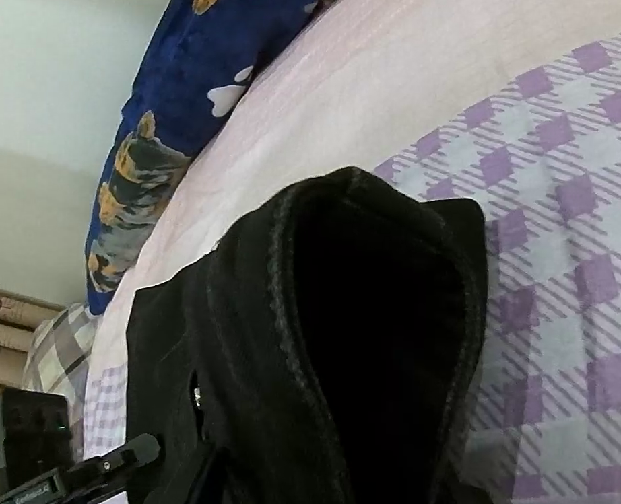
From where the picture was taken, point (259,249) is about 8.8 cm away.
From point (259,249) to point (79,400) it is 89.6 cm.
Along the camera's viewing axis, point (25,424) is 24.6 cm out.
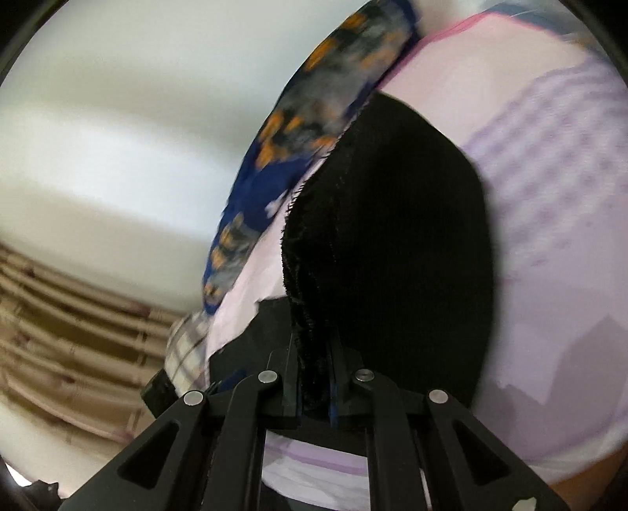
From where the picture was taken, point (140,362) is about 103.4 cm away.
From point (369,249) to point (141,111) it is 65.3 cm.
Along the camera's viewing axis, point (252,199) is 50.5 cm out.
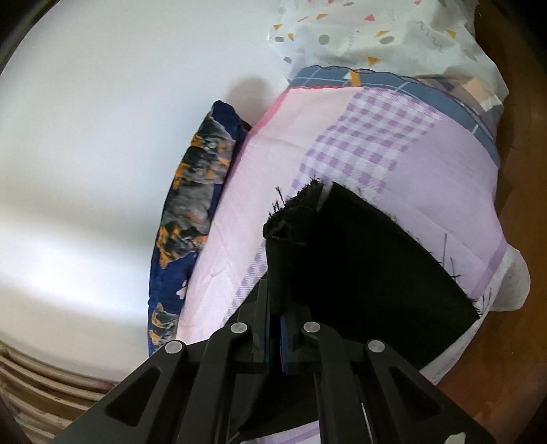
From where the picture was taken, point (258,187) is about 38.2 cm away.
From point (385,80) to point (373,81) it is 2.4 cm.
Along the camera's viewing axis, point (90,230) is 50.0 cm out.
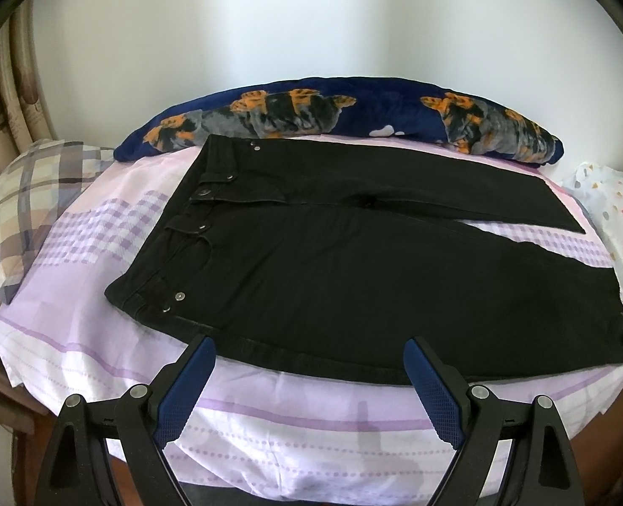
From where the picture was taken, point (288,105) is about 43.1 cm away.
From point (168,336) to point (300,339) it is 12.1 cm.
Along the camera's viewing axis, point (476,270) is 24.9 cm out.
